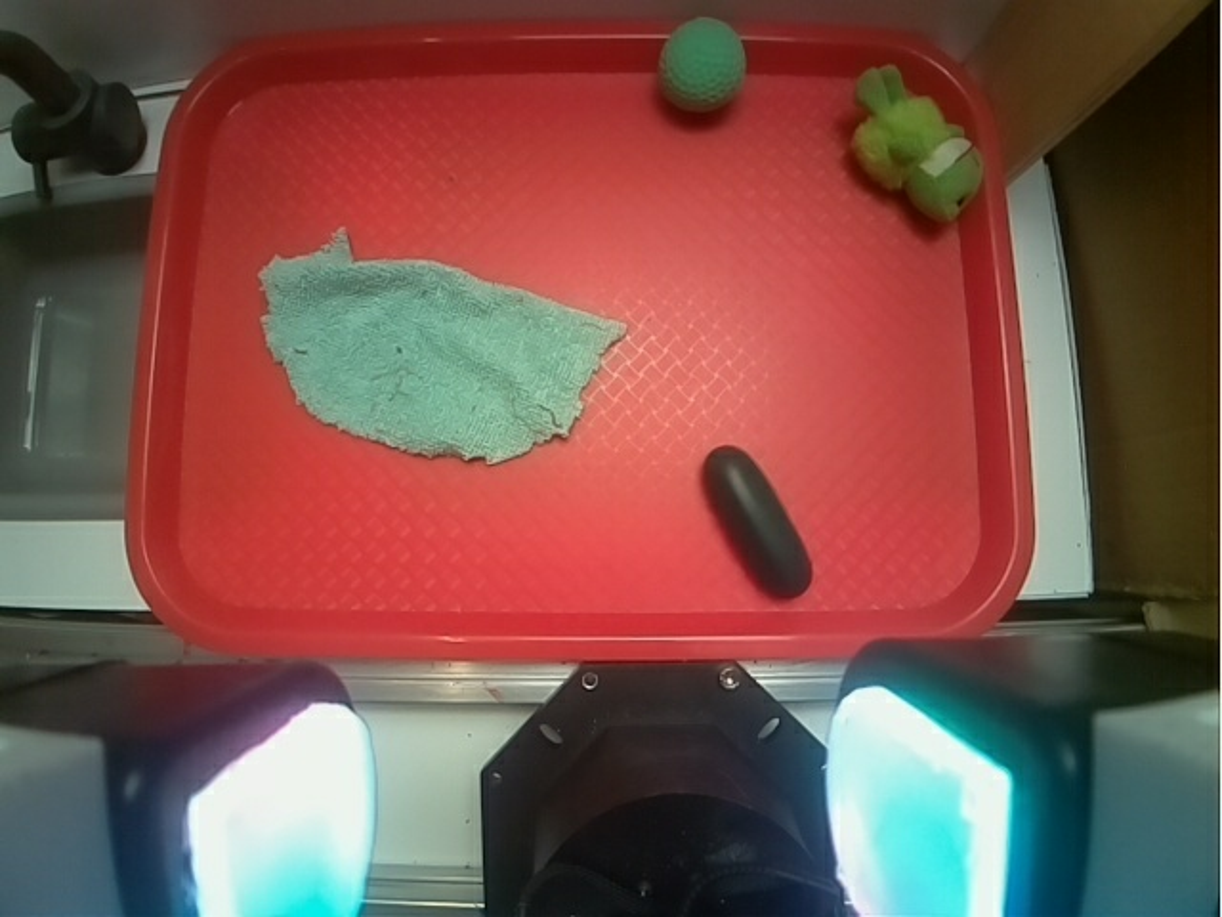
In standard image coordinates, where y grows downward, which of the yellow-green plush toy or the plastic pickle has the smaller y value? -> the yellow-green plush toy
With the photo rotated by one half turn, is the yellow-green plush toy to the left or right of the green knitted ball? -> left
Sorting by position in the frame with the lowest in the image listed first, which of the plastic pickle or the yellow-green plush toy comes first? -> the plastic pickle
